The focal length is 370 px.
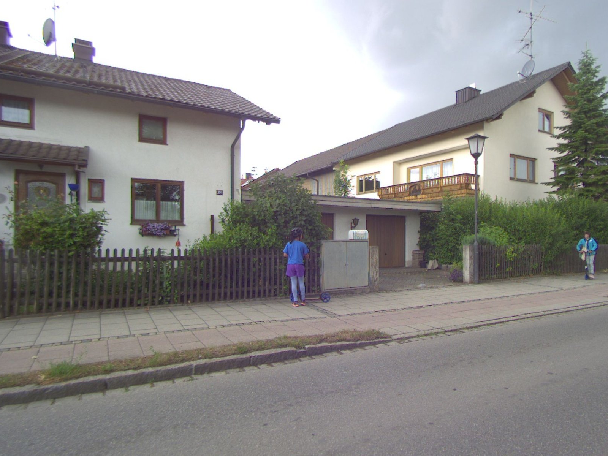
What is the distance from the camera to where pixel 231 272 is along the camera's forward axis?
777 cm

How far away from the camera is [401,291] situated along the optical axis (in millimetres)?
8861

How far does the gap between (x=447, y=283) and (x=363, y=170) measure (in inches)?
660

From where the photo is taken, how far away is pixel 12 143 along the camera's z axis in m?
8.97

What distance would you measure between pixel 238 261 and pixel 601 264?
15020mm

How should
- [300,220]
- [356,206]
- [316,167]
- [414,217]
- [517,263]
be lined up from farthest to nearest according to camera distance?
[316,167] > [414,217] > [356,206] > [517,263] > [300,220]

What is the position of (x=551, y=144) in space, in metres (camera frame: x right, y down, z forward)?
(11.90, -3.83, 17.83)

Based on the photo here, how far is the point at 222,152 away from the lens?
11868mm

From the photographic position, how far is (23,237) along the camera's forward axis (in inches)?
237

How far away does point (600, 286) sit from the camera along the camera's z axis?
404 inches

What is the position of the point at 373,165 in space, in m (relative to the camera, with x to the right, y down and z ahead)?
(4.73, -4.03, 25.31)

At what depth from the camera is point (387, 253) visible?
1703 centimetres

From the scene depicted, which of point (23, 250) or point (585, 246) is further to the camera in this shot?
point (585, 246)

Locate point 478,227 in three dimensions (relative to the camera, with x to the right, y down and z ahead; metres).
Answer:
(6.26, -0.02, 13.32)

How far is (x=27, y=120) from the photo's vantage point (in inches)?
378

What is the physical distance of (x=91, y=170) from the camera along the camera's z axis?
1018cm

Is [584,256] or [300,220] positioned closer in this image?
[300,220]

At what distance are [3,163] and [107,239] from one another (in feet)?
9.46

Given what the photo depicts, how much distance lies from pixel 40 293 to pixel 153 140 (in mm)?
6056

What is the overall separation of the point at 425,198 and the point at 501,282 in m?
7.95

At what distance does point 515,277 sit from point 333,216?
22.7 ft

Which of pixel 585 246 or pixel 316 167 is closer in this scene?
pixel 585 246

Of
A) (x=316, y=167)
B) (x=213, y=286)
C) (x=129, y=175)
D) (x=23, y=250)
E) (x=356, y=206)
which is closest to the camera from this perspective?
(x=23, y=250)
